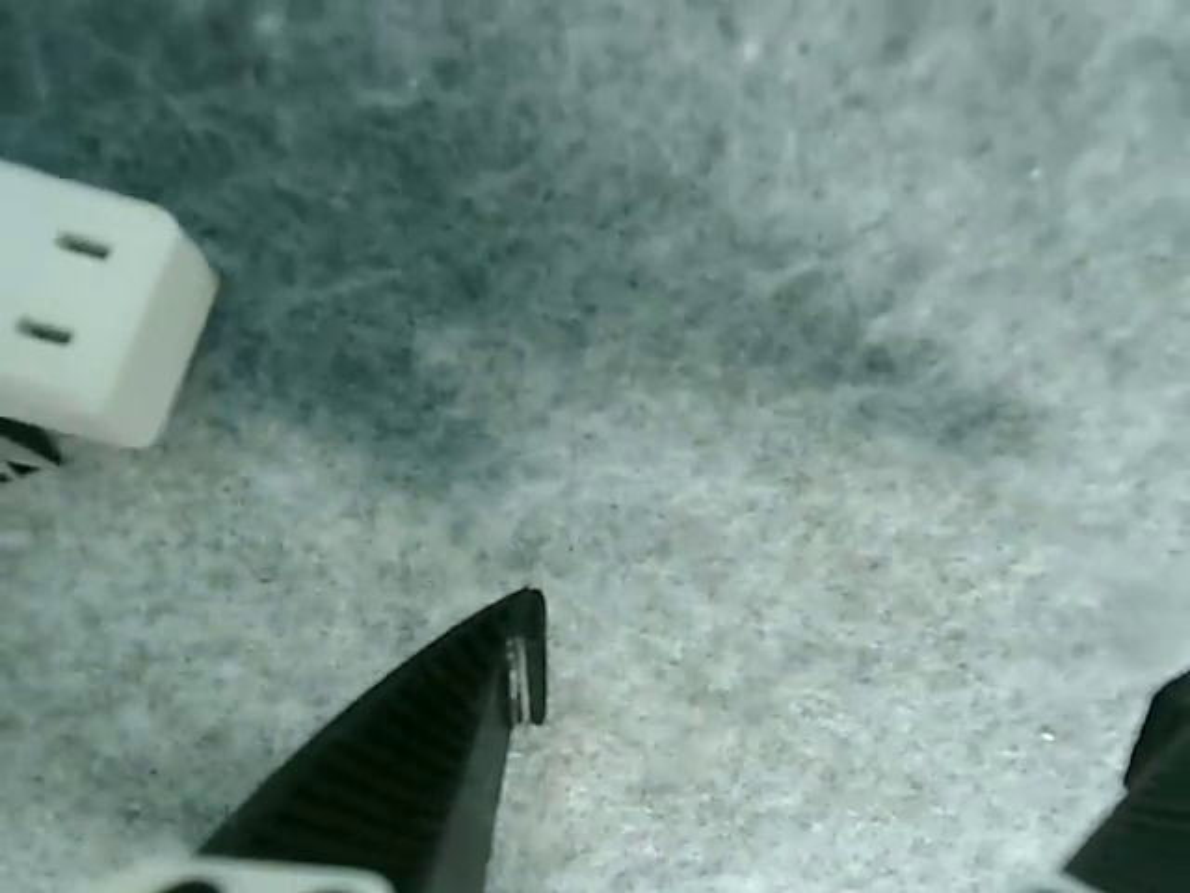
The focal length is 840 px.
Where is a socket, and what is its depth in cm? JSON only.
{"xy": [84, 326], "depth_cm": 10.0}
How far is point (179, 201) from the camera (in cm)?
11.7
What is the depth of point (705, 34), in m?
0.108
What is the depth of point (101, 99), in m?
0.112
